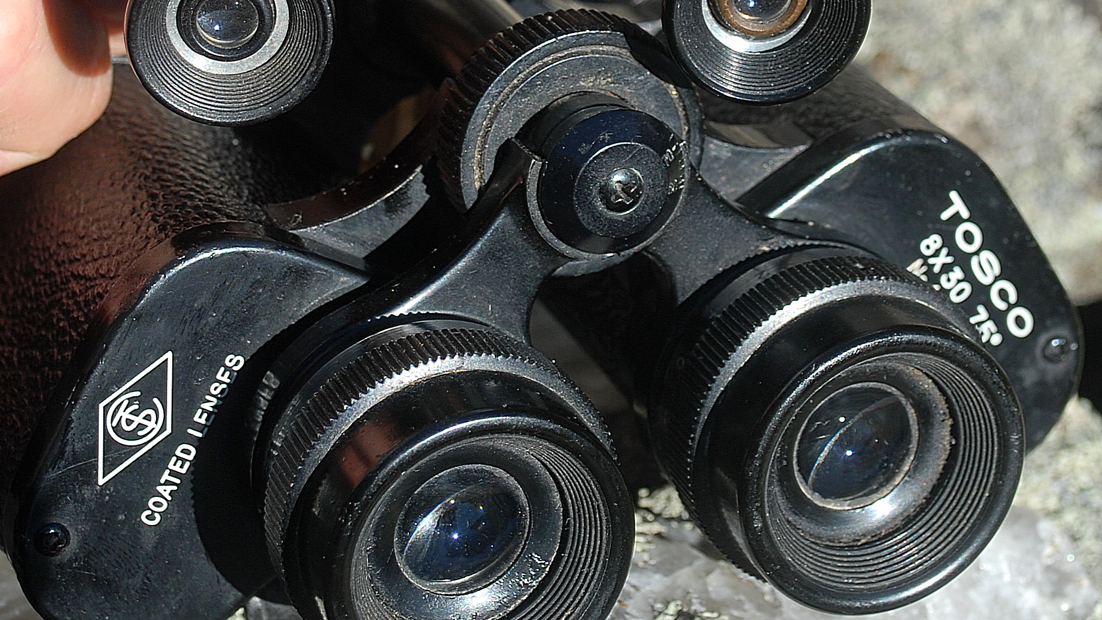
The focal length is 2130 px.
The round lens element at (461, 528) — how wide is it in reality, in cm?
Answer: Roughly 1.7 cm.
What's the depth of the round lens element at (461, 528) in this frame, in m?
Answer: 0.259 m or so.
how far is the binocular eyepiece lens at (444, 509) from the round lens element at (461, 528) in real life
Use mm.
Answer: That's roughly 3 mm.
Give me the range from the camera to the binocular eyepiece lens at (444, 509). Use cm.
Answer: I'd say 25.8 cm.
